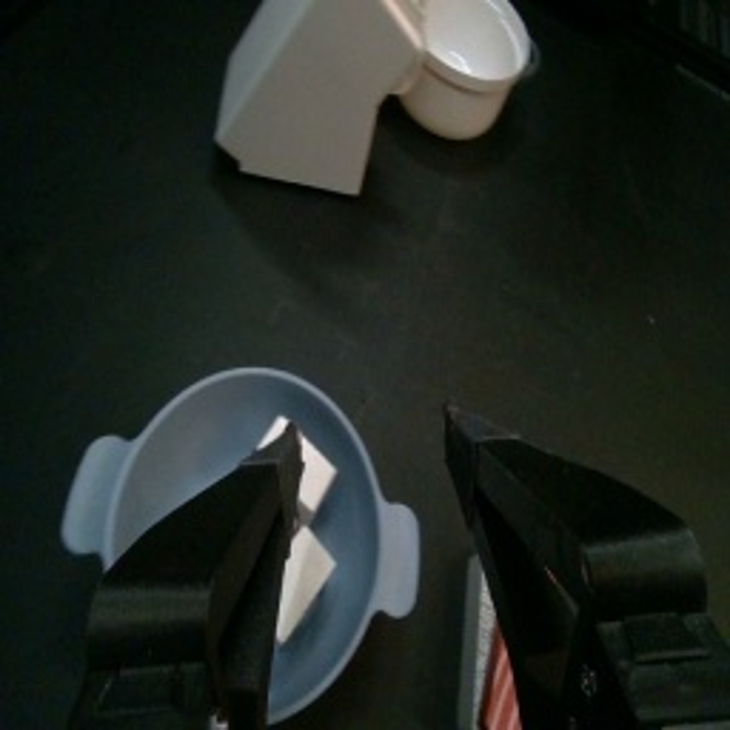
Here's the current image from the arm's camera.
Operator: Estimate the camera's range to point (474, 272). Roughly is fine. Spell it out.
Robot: thirty-four centimetres
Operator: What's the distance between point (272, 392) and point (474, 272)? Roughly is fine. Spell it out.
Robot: eighteen centimetres
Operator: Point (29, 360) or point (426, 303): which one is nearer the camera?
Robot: point (29, 360)
